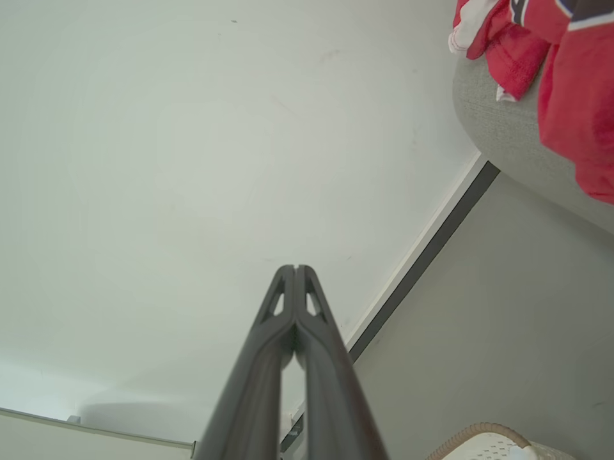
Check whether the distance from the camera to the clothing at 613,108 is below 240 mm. yes
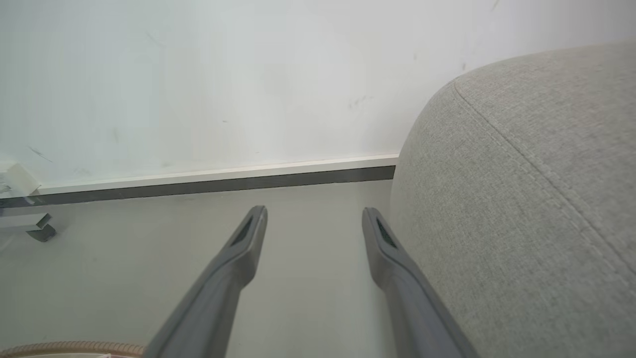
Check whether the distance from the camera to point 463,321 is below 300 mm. yes
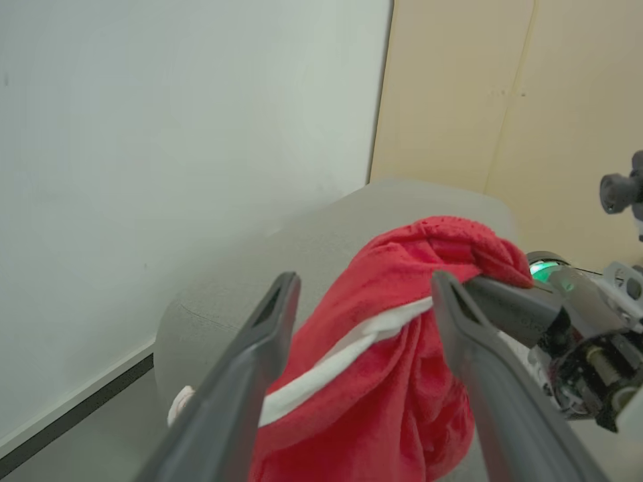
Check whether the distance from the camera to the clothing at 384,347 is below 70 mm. no
